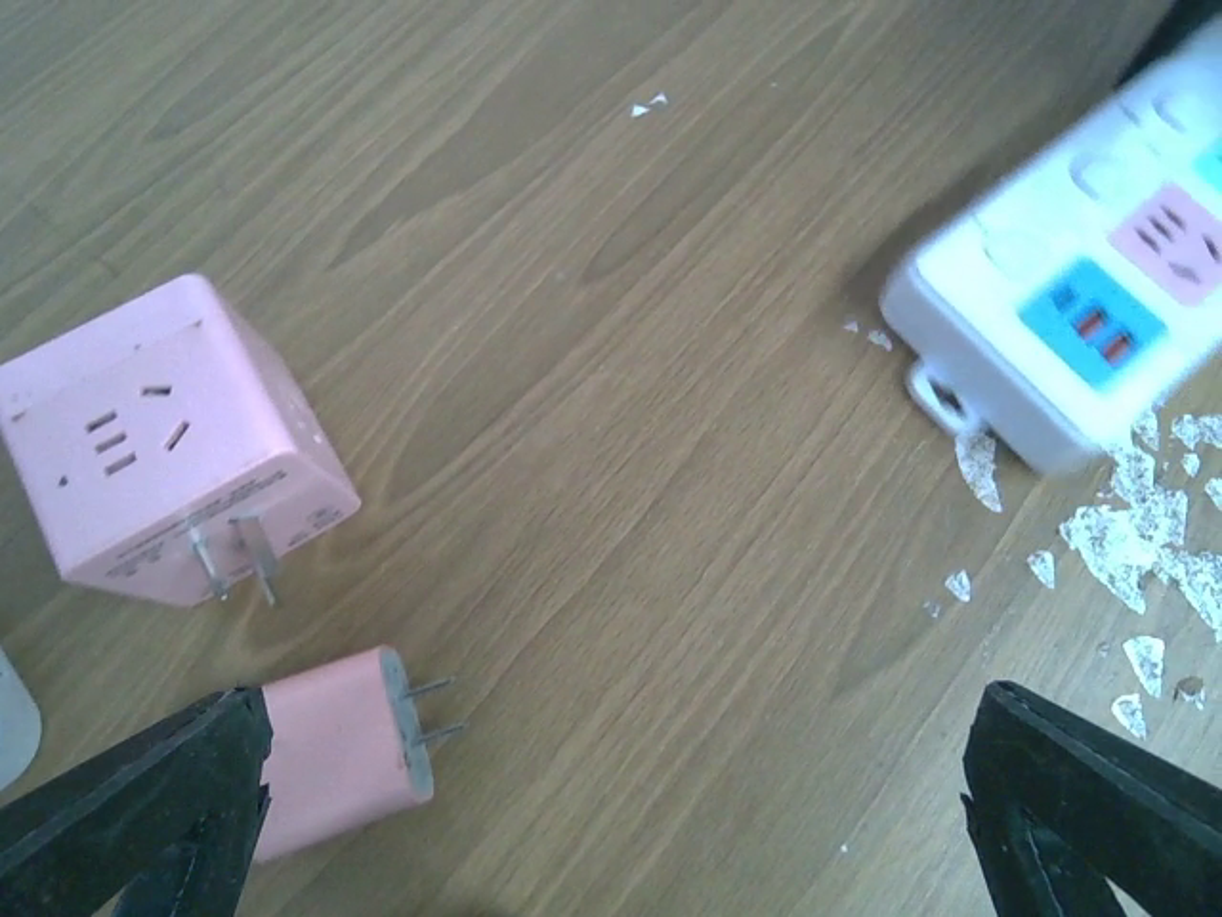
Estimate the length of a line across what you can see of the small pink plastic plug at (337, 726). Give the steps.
Actual span ≈ 4.1 cm
Edge pixels: (317, 669), (372, 822)
Span in pixels = √((372 − 317)² + (822 − 669)²) = 163 px
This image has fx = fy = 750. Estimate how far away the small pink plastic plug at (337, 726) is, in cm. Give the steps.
Distance from the camera = focal length × actual span / span in pixels = 750 × 4.1 / 163 = 18.9 cm
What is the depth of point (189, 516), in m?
0.177
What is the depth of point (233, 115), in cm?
27.9
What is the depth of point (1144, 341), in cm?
21.3
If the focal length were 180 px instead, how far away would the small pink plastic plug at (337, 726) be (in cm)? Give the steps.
Distance from the camera = focal length × actual span / span in pixels = 180 × 4.1 / 163 = 4.5 cm
